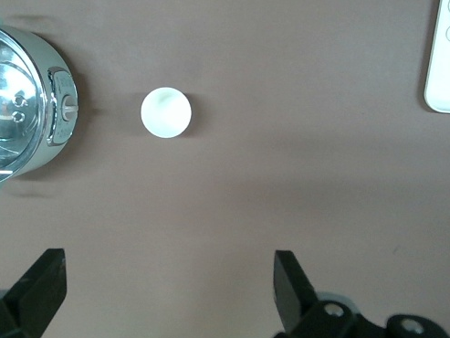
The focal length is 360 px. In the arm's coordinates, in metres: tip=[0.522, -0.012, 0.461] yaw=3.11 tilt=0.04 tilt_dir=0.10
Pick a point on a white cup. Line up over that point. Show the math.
White cup: pixel (165, 110)
Spot straight below the gripper: (197, 145)
Gap right in the image ~ -0.046 m
Gap up in the image ~ 0.065 m
Image right, in the arm's axes = (cos(yaw), sin(yaw)) = (cos(3.11), sin(3.11)) = (-1.000, 0.032)
Image up, in the arm's axes = (-sin(yaw), cos(yaw)) = (-0.032, -1.000)
Move = gap right * image right + gap up * image up = -0.046 * (-1.000, 0.032) + 0.065 * (-0.032, -1.000) = (0.044, -0.066) m
Goal = tip + move = (0.522, -0.012) + (0.044, -0.066) = (0.566, -0.078) m
Distance to move = sqrt(0.044**2 + (-0.066)**2) = 0.079 m
Lined up already (within 0.02 m)? 0.079 >= 0.02, so no
